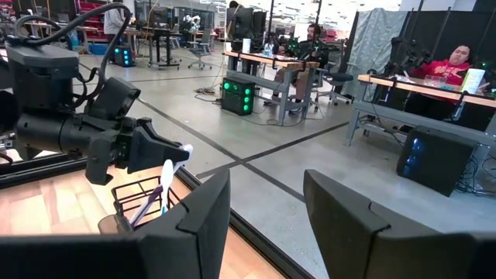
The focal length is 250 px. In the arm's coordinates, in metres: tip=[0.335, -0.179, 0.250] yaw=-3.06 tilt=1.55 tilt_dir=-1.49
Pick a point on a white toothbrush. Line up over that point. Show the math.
White toothbrush: pixel (165, 180)
Going straight down, the gripper lands: below the picture
Gap right in the picture ≈ -0.098 m
Gap up in the picture ≈ 0.160 m
Picture right, in the arm's axes = (cos(yaw), sin(yaw)) = (cos(-3.06), sin(-3.06)) = (-0.997, -0.082)
Picture up, in the arm's axes = (-sin(yaw), cos(yaw)) = (0.082, -0.997)
Move = gap right × picture right + gap up × picture up = -0.098 × (-0.997, -0.082) + 0.160 × (0.082, -0.997) = (0.111, -0.151) m
Goal = tip + move = (0.335, -0.179) + (0.111, -0.151) = (0.446, -0.330) m
Distance to move = √(0.111² + (-0.151)²) = 0.187 m
Lined up already (within 0.02 m)? 0.187 ≥ 0.02, so no
